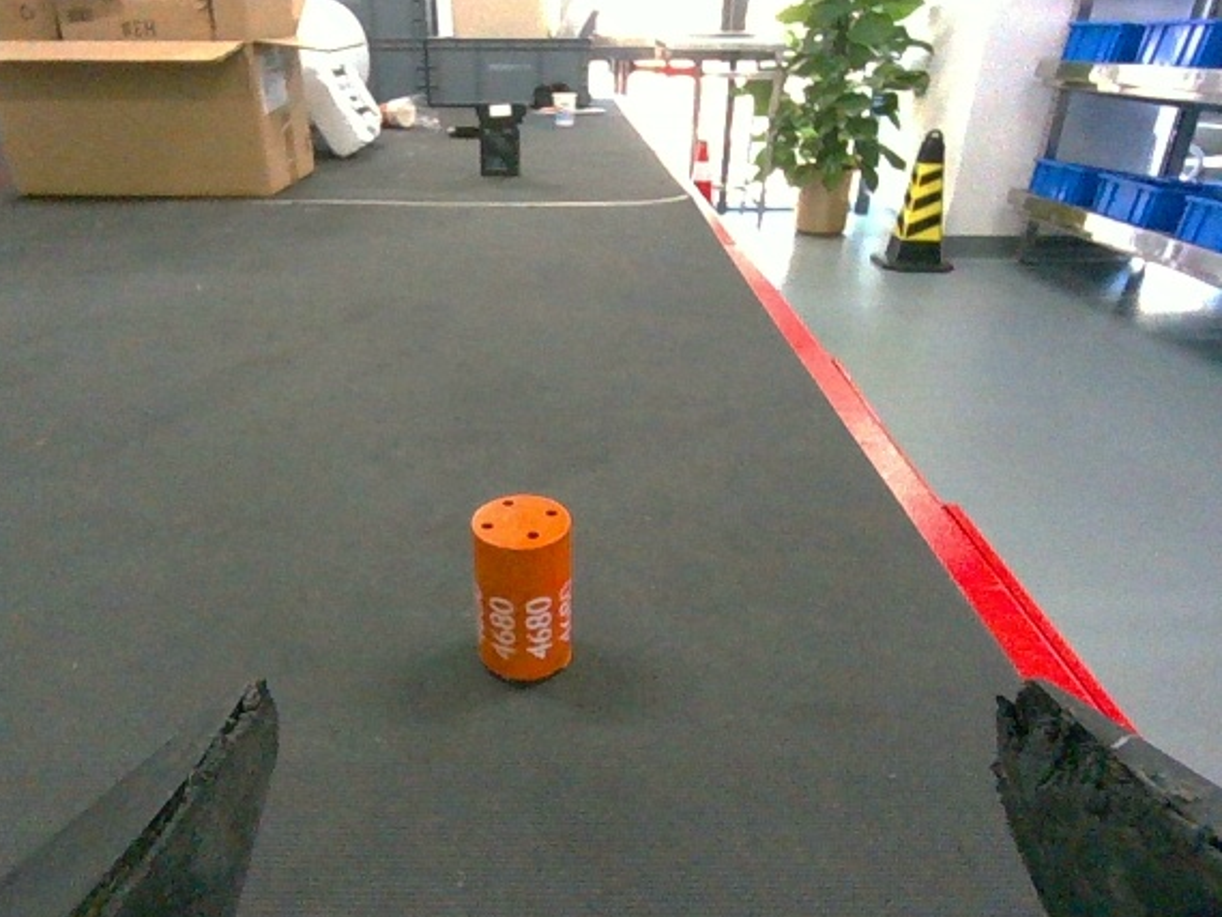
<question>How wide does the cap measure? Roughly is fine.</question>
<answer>4 cm</answer>
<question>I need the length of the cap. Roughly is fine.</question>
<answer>9 cm</answer>
